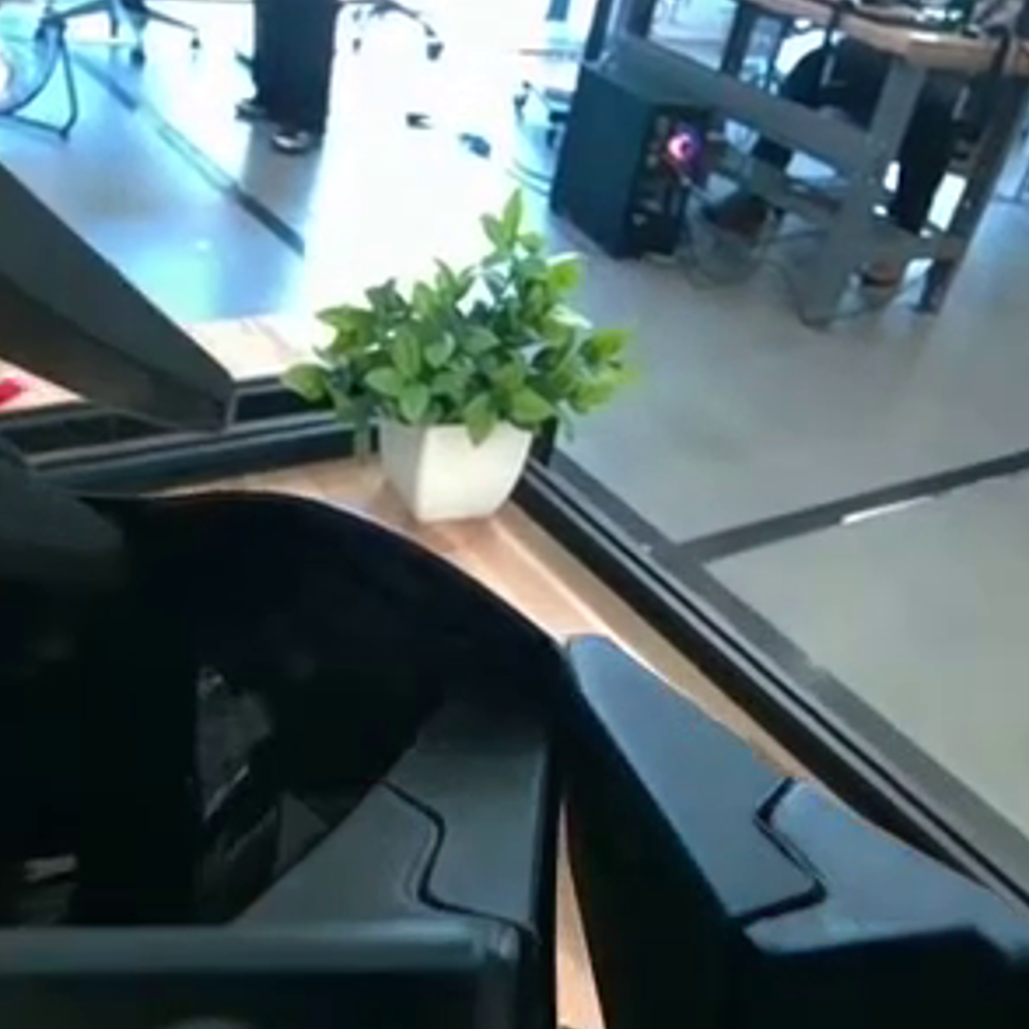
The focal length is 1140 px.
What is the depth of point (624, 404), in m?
2.775
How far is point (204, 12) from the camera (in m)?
4.576
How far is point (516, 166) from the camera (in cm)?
414.3
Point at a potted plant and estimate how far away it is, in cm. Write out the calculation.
Pixel: (460, 365)
Edges: (394, 280), (536, 429)
Span in the image = √((536 − 394)² + (429 − 280)²) = 206 px
Actual span ≈ 10.6 cm
Distance from the camera = focal length × actual span ÷ span in the image = 1140 × 10.6 ÷ 206 = 58.7 cm
